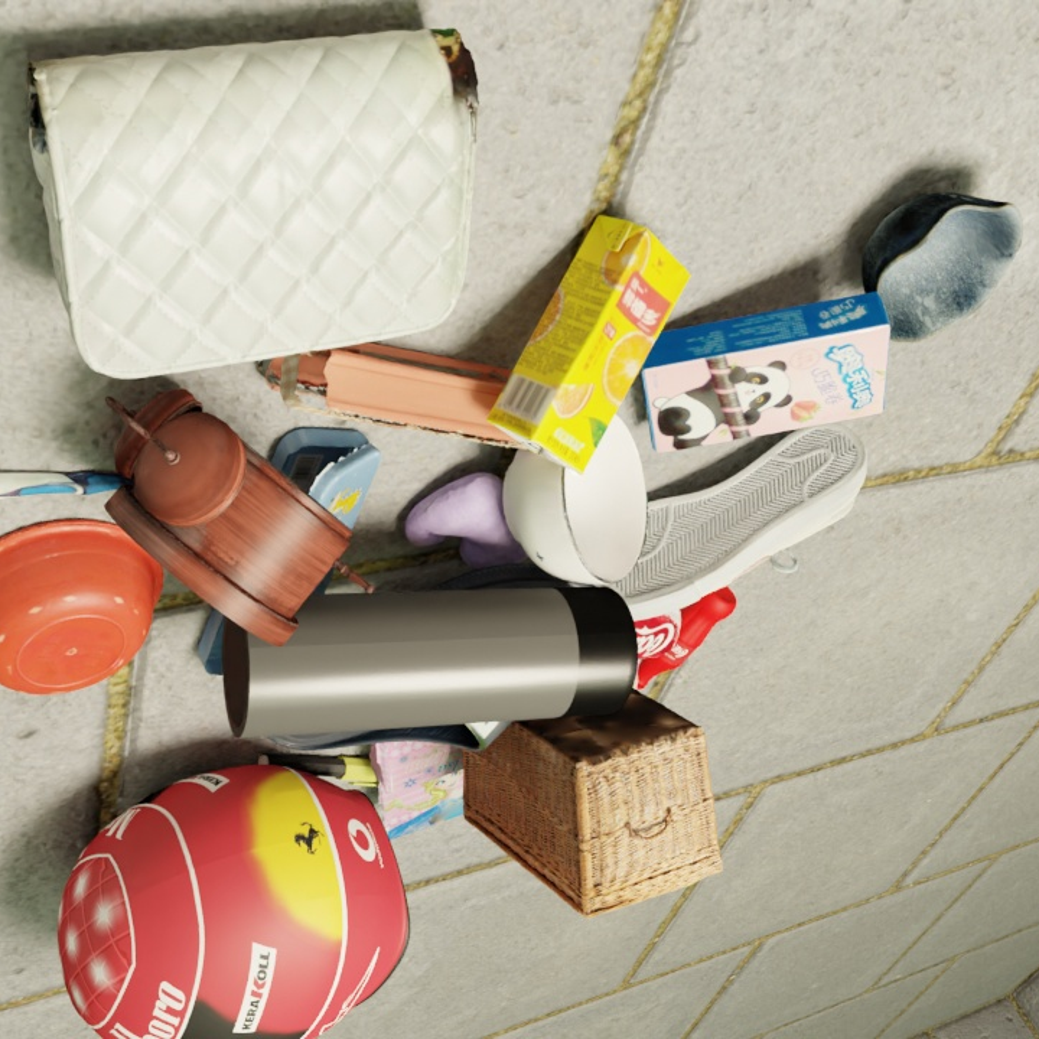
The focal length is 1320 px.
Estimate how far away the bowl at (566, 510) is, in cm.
85.1
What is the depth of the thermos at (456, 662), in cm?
80.6
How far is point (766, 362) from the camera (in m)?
0.84
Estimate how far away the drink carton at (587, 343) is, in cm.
75.4
